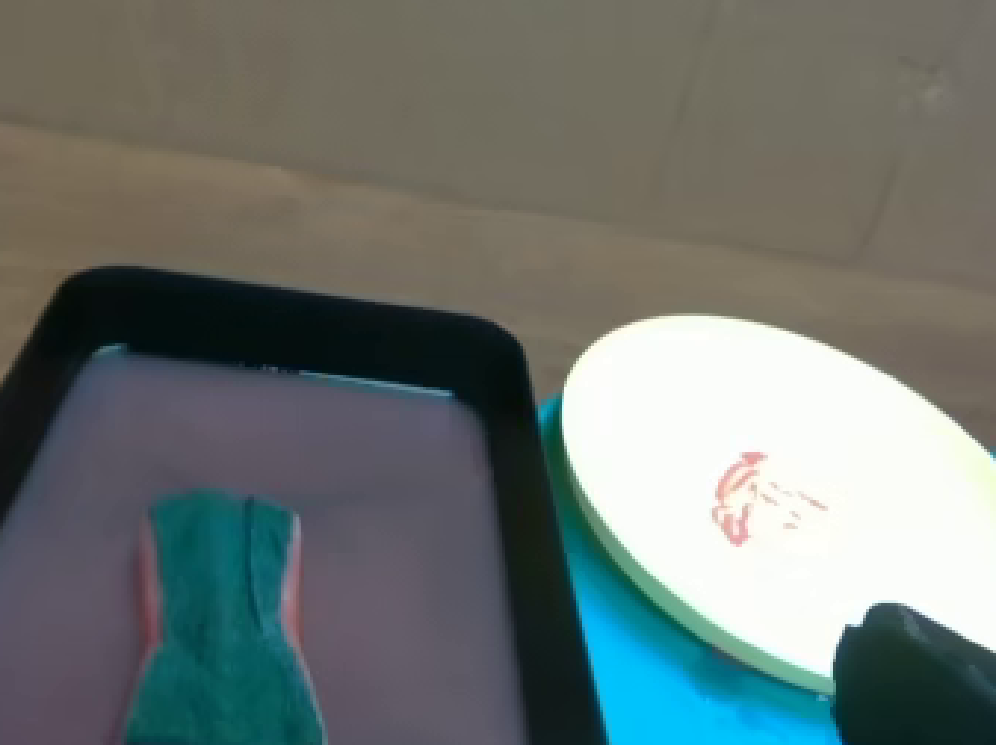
> If the camera pans steadily, which direction, left or right, makes the yellow-green plate at pixel <793, 495> drop out of view soonest?
left
> To push the dark green cloth at pixel <220, 702> out of the shot without it ever being centred, should the camera turn left or right?
right
